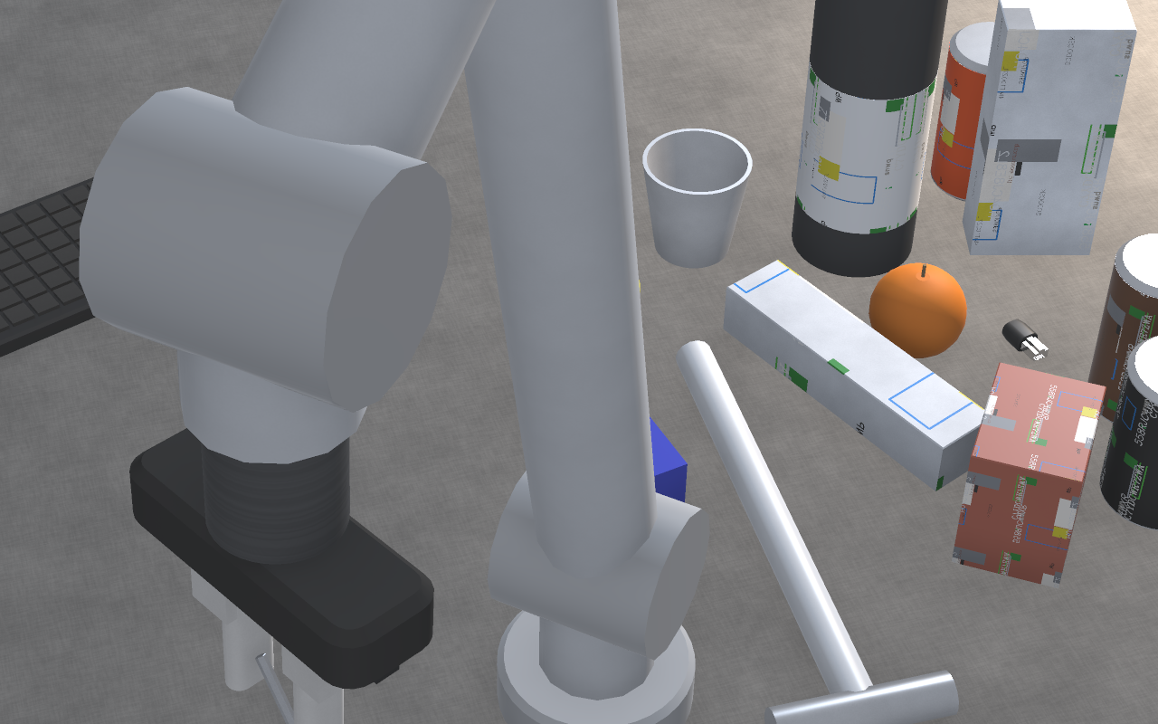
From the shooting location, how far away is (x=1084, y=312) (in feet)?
5.388

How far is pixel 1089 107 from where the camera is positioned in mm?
1601

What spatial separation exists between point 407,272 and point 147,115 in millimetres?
102

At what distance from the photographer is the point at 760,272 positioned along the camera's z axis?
160.7cm

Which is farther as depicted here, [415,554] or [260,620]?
[415,554]

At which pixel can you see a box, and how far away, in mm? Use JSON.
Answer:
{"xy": [855, 373], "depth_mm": 1531}

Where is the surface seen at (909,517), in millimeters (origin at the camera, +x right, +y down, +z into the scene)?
(212, 99, 1489)

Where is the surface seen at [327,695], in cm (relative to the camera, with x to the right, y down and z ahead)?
(-9.7, 12.8, 89.5)

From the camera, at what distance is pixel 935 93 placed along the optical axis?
1.837 meters

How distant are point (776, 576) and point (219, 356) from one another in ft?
2.314

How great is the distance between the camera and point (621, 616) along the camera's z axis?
1.252 m

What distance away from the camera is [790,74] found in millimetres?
1853

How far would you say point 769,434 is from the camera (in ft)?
5.063

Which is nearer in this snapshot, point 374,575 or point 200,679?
point 374,575

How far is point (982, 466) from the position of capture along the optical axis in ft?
4.592

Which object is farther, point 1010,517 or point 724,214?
point 724,214

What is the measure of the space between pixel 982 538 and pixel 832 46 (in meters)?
0.349

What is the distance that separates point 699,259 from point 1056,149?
261 mm
